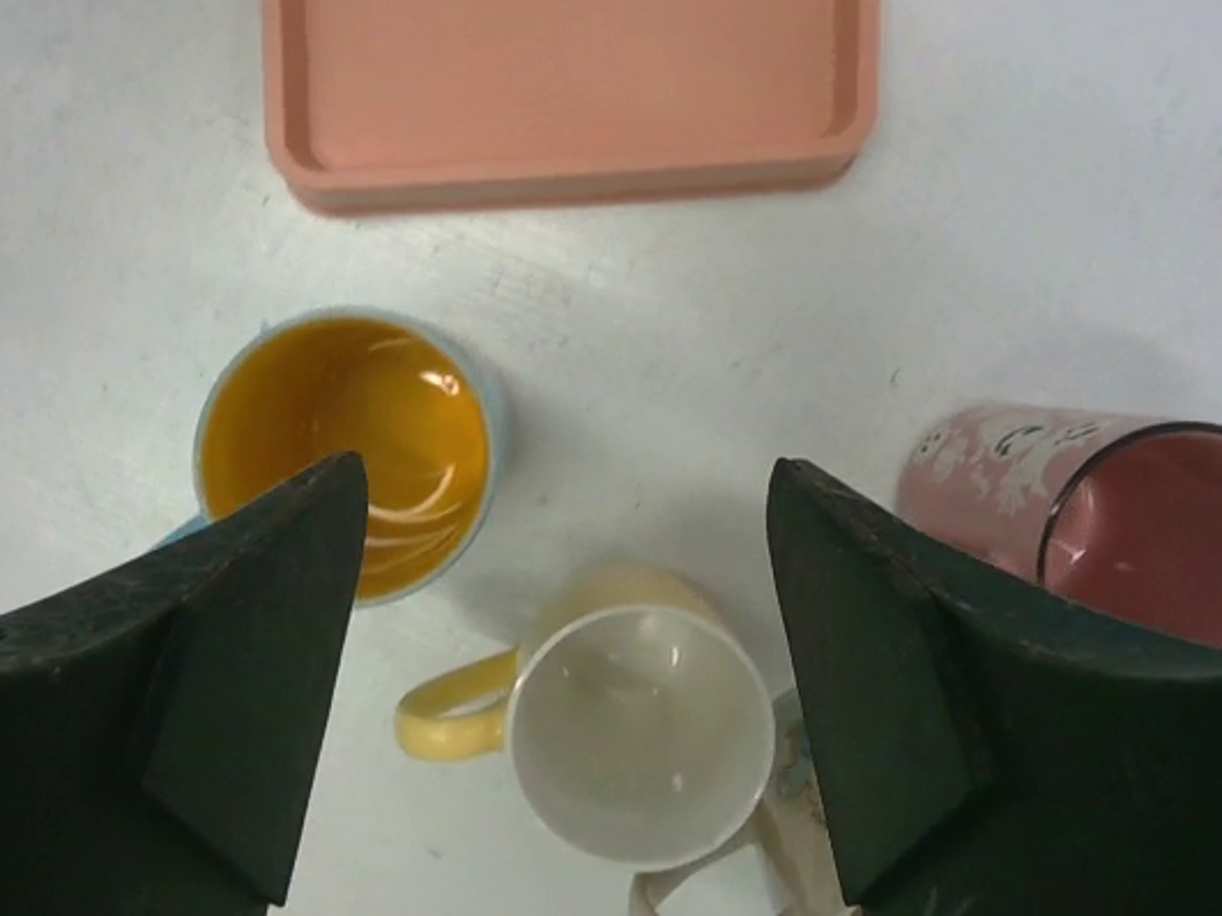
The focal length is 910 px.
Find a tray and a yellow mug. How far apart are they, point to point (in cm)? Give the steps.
Tray: pixel (525, 8), depth ≈ 35.3 cm
Yellow mug: pixel (627, 712), depth ≈ 35.6 cm
Offset across the image ≈ 27.9 cm
Depth offset = 35.6 - 35.3 = 0.3 cm
Total distance = √(offset across the image² + depth offset²) = √(27.9² + 0.3²) = 27.9 cm
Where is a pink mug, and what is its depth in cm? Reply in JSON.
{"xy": [1179, 528], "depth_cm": 30.9}
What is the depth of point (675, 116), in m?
0.355
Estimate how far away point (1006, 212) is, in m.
0.371
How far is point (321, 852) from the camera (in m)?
0.365
